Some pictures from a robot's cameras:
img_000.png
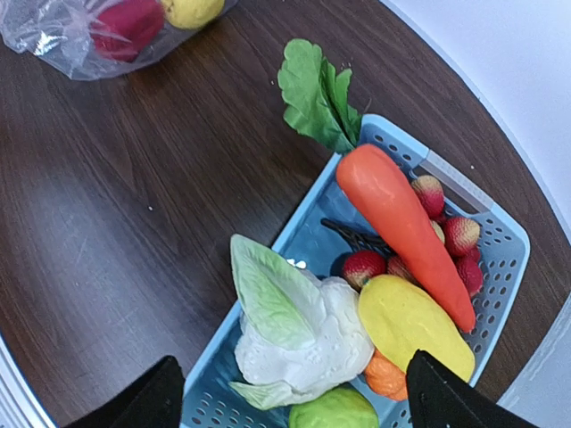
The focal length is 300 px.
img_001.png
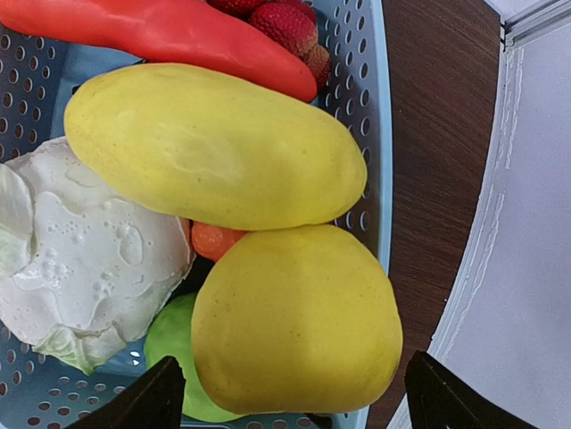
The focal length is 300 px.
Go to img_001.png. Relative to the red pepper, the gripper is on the right.
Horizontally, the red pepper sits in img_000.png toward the left.
